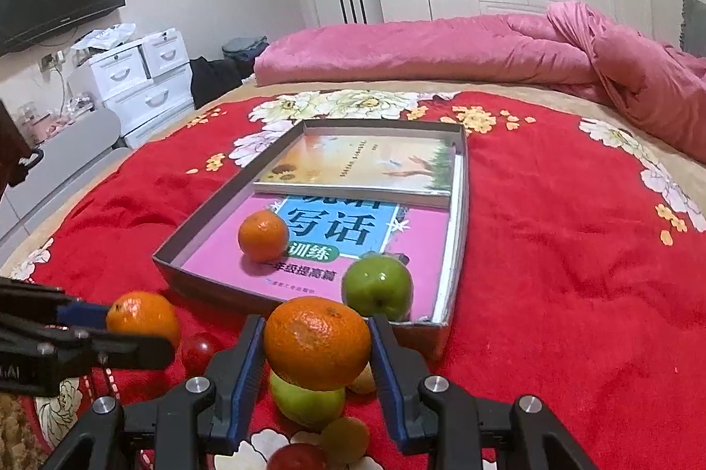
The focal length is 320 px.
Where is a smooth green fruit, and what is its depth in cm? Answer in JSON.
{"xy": [343, 439], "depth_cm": 13.5}
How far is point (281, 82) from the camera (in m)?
0.825
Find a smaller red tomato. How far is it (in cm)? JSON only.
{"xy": [297, 468], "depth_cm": 12.5}
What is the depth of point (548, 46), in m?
0.501
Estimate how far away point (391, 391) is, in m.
0.079
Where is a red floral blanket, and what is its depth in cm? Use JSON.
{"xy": [565, 200], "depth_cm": 23.8}
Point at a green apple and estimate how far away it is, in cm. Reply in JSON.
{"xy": [375, 283], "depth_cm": 16.9}
